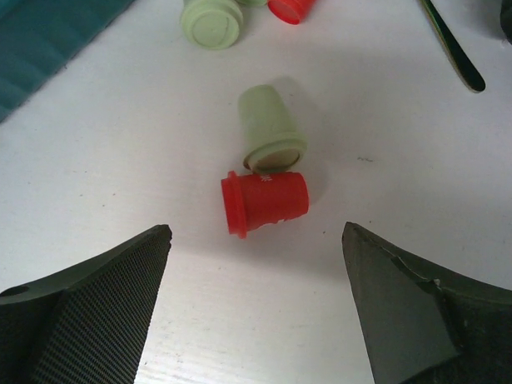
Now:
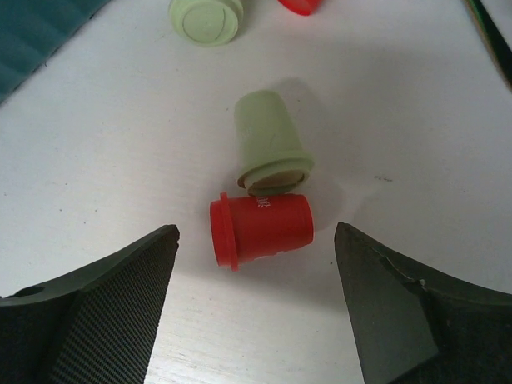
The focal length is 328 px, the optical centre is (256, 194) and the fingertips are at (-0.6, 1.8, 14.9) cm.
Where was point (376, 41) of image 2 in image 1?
[355, 45]
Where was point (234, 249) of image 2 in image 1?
[243, 218]
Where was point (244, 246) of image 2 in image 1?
[251, 215]
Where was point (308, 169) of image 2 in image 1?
[303, 149]
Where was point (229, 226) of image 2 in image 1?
[239, 198]
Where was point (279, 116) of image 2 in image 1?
[277, 105]
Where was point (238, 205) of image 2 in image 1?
[244, 181]
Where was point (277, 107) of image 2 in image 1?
[275, 98]
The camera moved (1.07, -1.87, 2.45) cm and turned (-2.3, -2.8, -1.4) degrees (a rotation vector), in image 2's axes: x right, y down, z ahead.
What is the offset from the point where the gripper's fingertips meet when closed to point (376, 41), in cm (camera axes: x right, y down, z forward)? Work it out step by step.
Same point in image 1: (355, 45)
Lens distortion: small
Without the rotation = (355, 45) rotated by (2.3, 2.8, 1.4) degrees = (379, 29)
Shift in y = 29 − 41 = -12 px
Pixels from centre = 29 − 194 = -165 px
Depth = (focal length × move down − pixels from centre × move ahead) / shift = (328 × (-1.87) − (-165) × 2.45) / (-12) = (-613.36 − (-404.25)) / (-12) = -209.11 / (-12) = 17.4 cm
Right of the camera ≈ 6.5 cm
Down from the camera ≈ -8.2 cm
Offset = (right, down, depth) − fingertips = (6.5, -8.2, 17.4) − (-0.6, 1.8, 14.9) = (7.1, -10.0, 2.5) cm
Between the fingers? no
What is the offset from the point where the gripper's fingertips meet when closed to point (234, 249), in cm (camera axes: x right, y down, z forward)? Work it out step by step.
Same point in image 1: (243, 218)
Lens distortion: small
Without the rotation = (243, 218) rotated by (2.3, 2.8, 1.4) degrees = (259, 205)
Shift in y = 205 − 249 = -44 px
Pixels from centre = 205 − 194 = 11 px
Depth = (focal length × move down − pixels from centre × move ahead) / shift = (328 × (-1.87) − 11 × 2.45) / (-44) = (-613.36 − 26.95) / (-44) = -640.31 / (-44) = 14.6 cm
Right of the camera = (x − centre x) × depth / focal length = (234 − 256) × 14.6 / 328 = -1.0 cm
Down from the camera = (y − centre y) × depth / focal length = (249 − 194) × 14.6 / 328 = 2.4 cm
Offset = (right, down, depth) − fingertips = (-1.0, 2.4, 14.6) − (-0.6, 1.8, 14.9) = (-0.4, 0.6, -0.3) cm
Between the fingers? yes
